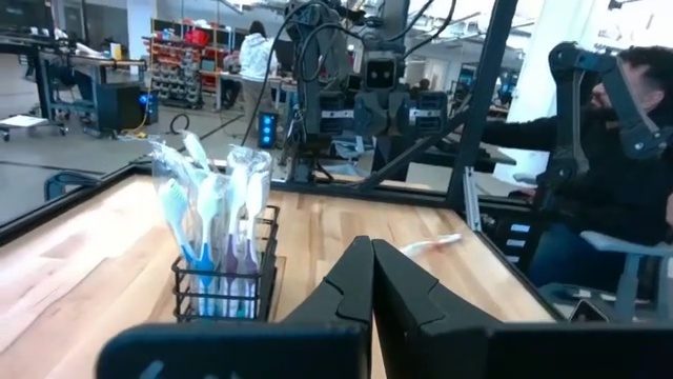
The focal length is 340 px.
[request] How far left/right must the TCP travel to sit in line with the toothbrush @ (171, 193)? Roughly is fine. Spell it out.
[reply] thirteen centimetres left
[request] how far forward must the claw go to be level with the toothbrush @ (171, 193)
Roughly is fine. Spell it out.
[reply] twelve centimetres
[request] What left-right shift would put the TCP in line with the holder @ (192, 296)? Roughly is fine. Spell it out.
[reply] thirteen centimetres left
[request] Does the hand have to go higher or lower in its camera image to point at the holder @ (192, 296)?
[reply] down
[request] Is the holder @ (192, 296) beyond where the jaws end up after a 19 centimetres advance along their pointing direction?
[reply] no
